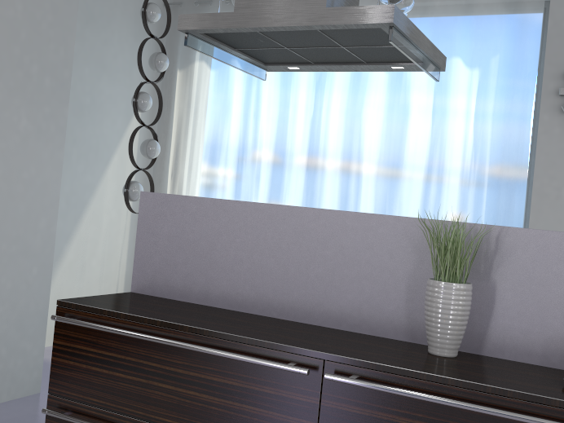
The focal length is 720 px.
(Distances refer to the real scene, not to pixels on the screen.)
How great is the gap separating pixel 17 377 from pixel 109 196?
2281 millimetres

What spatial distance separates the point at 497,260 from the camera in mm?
2524

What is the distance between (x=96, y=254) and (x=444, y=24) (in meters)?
3.39

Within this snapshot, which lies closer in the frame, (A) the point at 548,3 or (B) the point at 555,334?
(B) the point at 555,334

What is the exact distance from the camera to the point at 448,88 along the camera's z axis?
5.59 metres

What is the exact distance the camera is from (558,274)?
2.45 m

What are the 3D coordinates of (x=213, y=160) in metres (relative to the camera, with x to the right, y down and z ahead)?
(-0.61, -0.45, 6.40)

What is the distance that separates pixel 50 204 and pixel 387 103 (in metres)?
2.75

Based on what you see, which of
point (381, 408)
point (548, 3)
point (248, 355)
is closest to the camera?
point (381, 408)

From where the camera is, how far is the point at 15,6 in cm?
393

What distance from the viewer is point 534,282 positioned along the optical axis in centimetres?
247

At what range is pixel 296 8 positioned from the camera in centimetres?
294

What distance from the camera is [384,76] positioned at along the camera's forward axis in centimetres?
574

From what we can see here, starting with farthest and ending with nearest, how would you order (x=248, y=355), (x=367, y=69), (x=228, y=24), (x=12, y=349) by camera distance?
(x=12, y=349), (x=367, y=69), (x=228, y=24), (x=248, y=355)

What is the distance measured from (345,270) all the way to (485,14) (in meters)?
3.43

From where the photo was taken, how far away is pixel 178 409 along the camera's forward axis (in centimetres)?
248

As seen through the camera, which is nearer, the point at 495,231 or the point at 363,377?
the point at 363,377

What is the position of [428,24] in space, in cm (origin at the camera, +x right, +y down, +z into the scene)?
(112, -144, 562)

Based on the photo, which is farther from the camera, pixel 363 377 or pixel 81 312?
pixel 81 312

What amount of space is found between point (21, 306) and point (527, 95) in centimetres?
376

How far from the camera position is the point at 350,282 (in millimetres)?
2737

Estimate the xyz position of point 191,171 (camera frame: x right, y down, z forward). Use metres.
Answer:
(-0.82, -0.36, 6.52)

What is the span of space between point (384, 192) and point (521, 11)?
1642 mm
